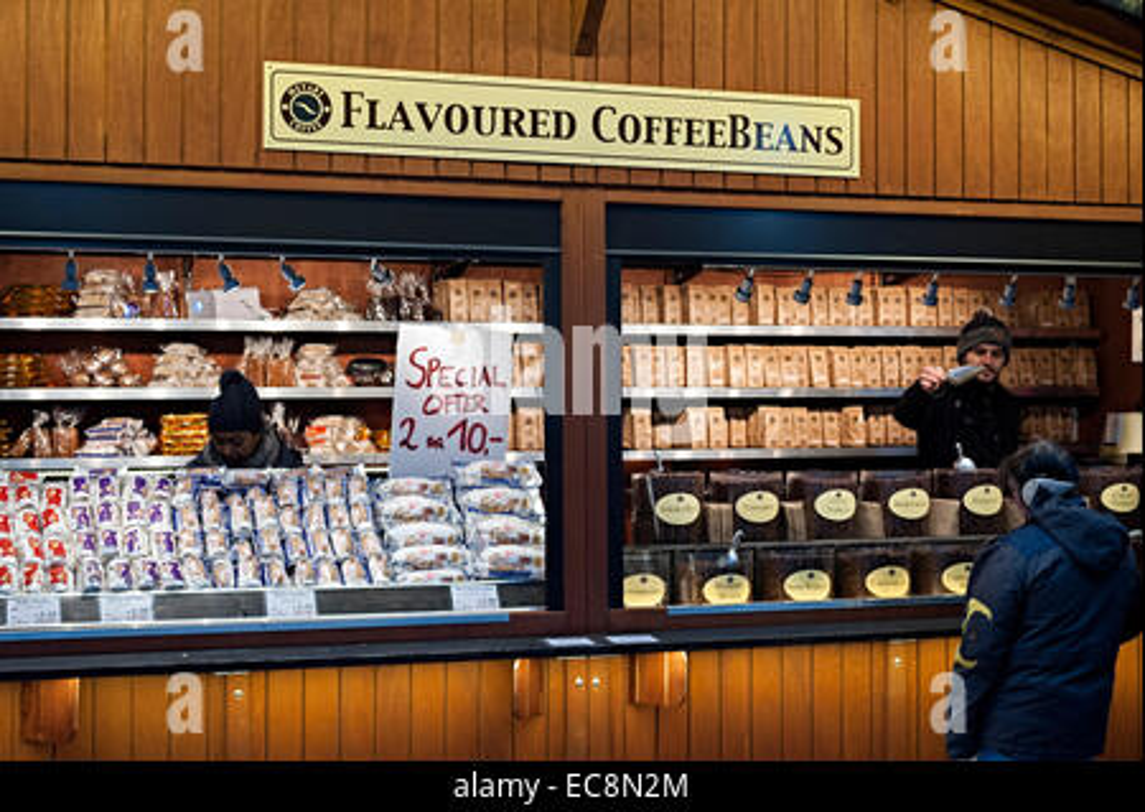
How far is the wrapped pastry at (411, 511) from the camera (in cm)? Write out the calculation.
Endpoints: (377, 514), (454, 508)
Actual size ≈ 23.8 cm
Apparent size = √((454 - 377)² + (514 - 508)²) = 77 px
Focal length ≈ 1170 px
Distance from the camera = focal length · actual size / apparent size = 1170 · 23.8 / 77 = 361.6 cm
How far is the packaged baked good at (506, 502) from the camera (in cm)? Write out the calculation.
Endpoints: (458, 499), (543, 505)
Actual size ≈ 26.6 cm
Apparent size = √((543 - 458)² + (505 - 499)²) = 85 px
Distance from the camera = focal length · actual size / apparent size = 1170 · 26.6 / 85 = 366.1 cm
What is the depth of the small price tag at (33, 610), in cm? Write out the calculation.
Endpoints: (5, 611), (61, 609)
Actual size ≈ 14.9 cm
Apparent size = √((61 - 5)² + (611 - 609)²) = 56 px
Distance from the camera = focal length · actual size / apparent size = 1170 · 14.9 / 56 = 311.3 cm
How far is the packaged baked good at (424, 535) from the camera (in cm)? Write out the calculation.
Endpoints: (384, 537), (462, 531)
Actual size ≈ 23.6 cm
Apparent size = √((462 - 384)² + (537 - 531)²) = 78 px
Distance from the camera = focal length · actual size / apparent size = 1170 · 23.6 / 78 = 354.0 cm
